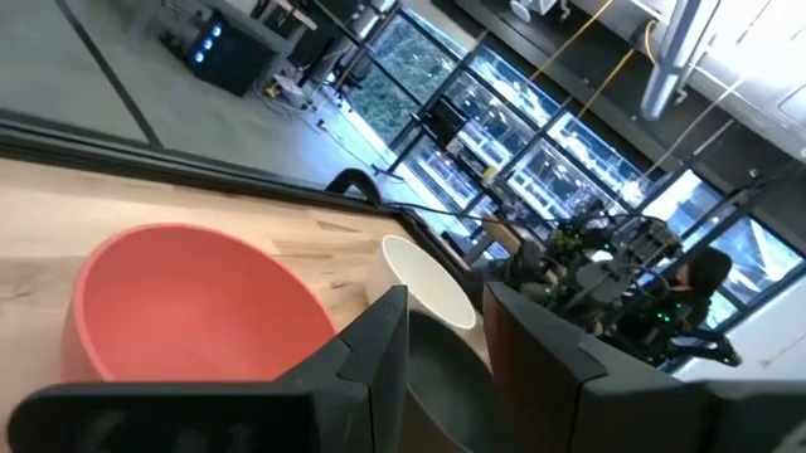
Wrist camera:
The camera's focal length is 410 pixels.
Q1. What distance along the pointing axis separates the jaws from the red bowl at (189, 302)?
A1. 13.6 cm

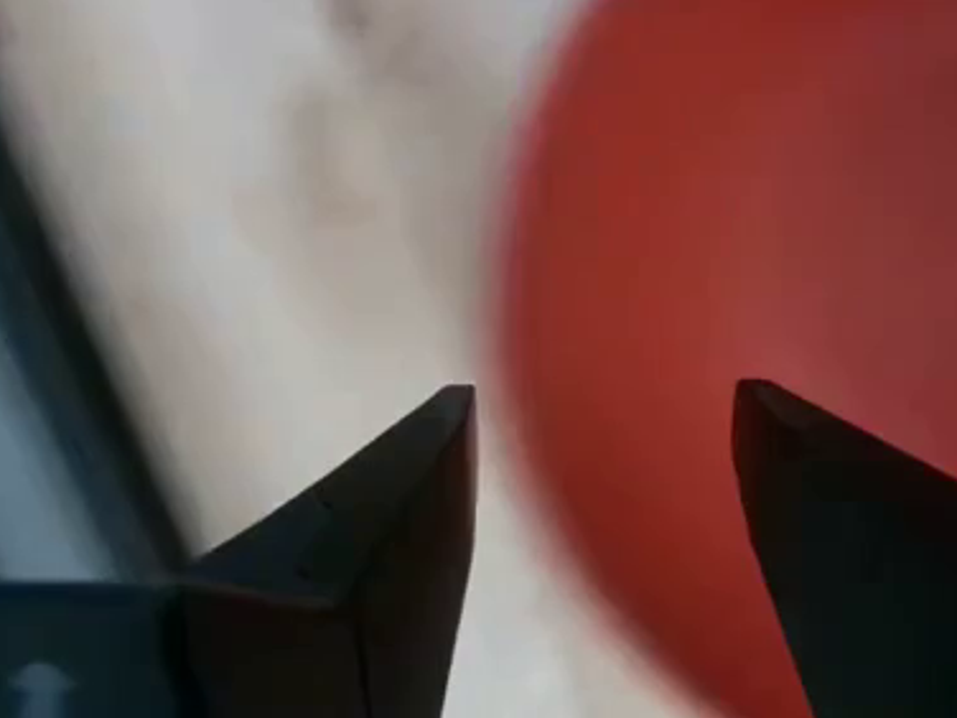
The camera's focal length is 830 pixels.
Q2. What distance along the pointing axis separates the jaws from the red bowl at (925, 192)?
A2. 5.5 cm

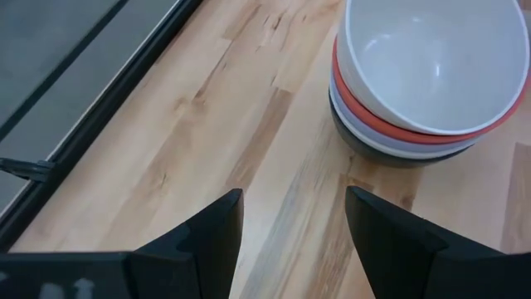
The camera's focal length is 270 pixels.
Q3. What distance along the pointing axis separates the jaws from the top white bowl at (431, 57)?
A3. 15.7 cm

